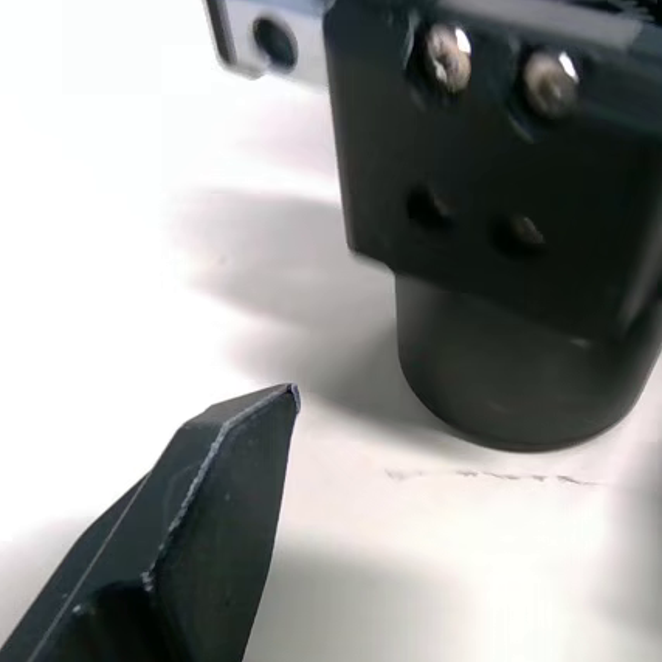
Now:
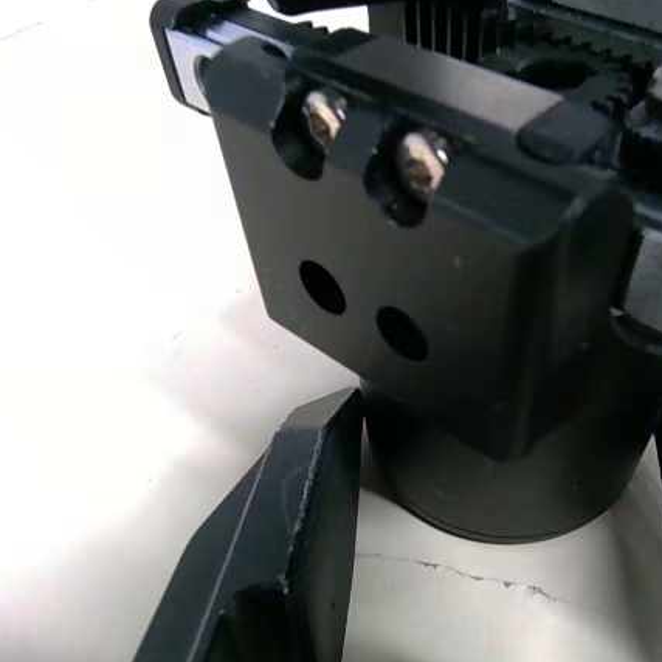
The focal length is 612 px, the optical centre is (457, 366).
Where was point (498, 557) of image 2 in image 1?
[524, 456]
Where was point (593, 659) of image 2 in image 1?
[622, 523]
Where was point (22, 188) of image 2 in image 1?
out of view
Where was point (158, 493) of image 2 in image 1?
hidden
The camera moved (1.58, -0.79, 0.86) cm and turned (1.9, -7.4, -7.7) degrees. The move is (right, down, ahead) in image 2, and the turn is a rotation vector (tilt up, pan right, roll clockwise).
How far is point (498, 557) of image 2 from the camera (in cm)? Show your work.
In image 1: (524, 456)
Lens distortion: small
Corrected for the turn = (524, 456) rotated by (-1.9, 7.4, 7.7) degrees = (591, 493)
Shift in x = 591 - 498 = 93 px
Pixels from centre = 591 - 457 = 134 px
Depth = (focal length · move right - pixels from centre · move ahead) / shift = (612 · 1.58 - 134 · 0.86) / 93 = (966.96 - 115.24) / 93 = 851.72 / 93 = 9.2 cm
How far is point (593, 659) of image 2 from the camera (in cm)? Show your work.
In image 1: (622, 523)
Lens distortion: small
Corrected for the turn = (622, 523) rotated by (-1.9, 7.4, 7.7) degrees = (687, 579)
Shift in x = 687 - 593 = 94 px
Pixels from centre = 687 - 457 = 230 px
Depth = (focal length · move right - pixels from centre · move ahead) / shift = (612 · 1.58 - 230 · 0.86) / 94 = (966.96 - 197.8) / 94 = 769.16 / 94 = 8.2 cm
